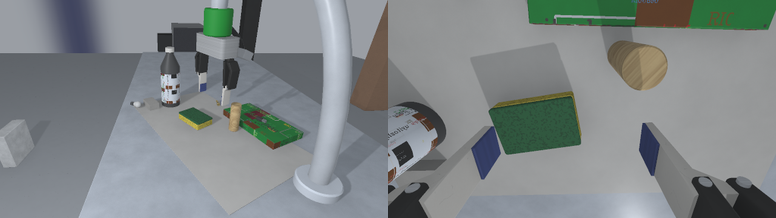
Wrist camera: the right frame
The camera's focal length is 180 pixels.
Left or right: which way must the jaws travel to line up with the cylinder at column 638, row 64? Right
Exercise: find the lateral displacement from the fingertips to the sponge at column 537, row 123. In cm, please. Left 4.0 cm
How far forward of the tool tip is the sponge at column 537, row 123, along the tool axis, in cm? 6.9 cm
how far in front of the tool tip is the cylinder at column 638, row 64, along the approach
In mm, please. 11 mm
